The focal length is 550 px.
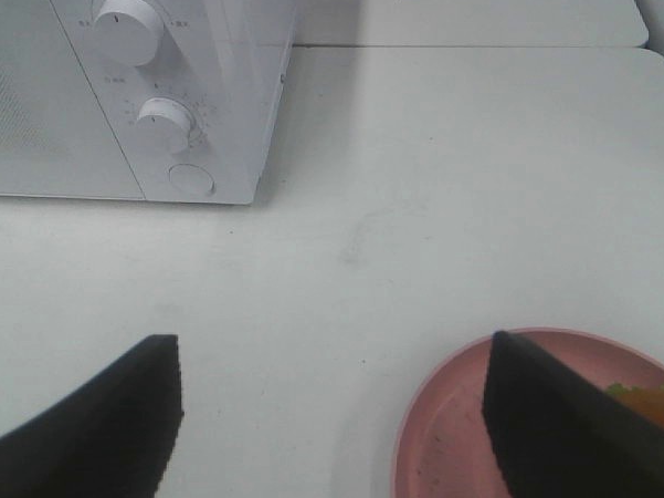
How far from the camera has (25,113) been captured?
397mm

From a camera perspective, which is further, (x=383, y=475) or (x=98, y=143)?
(x=98, y=143)

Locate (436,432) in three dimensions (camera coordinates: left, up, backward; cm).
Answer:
(-6.7, -11.7, -36.1)

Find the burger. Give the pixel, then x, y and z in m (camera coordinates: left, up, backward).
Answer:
[645, 401], at (-0.158, -0.076, -0.283)

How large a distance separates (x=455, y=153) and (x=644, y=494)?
463mm

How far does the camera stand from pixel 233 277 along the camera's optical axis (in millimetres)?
439

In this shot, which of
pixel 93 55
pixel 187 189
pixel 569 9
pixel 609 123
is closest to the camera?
pixel 93 55

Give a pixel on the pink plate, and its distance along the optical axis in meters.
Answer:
(453, 428), 0.362 meters

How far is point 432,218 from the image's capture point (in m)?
0.465

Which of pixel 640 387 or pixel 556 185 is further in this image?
pixel 556 185

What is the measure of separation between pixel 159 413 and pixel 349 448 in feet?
0.900

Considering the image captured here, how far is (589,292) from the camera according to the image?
0.419 metres

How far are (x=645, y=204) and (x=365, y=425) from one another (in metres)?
0.302

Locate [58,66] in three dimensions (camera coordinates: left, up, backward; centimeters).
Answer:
(17.9, 11.9, -36.0)

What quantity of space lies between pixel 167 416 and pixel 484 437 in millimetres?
292

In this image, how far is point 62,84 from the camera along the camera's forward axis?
14.65 inches

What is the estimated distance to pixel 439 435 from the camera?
0.360 meters

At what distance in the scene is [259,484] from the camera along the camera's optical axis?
35.1 cm

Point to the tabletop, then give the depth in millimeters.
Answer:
(443,186), 485 millimeters

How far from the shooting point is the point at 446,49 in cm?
59.8
